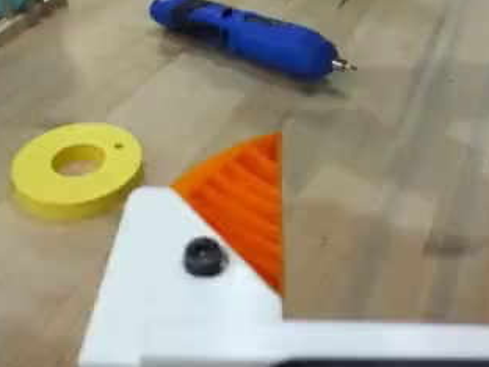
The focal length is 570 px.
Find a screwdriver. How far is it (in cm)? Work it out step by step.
Position in the image: (243, 25)
Edges: (239, 59), (255, 13)
Size in the image = √((255 - 239)² + (59 - 13)²) = 49 px
Real size ≈ 4.6 cm
Depth = focal length × real size / size in the image = 570 × 4.6 / 49 = 53.5 cm
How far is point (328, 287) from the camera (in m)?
0.34
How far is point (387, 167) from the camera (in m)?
0.44
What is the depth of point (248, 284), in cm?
12.7
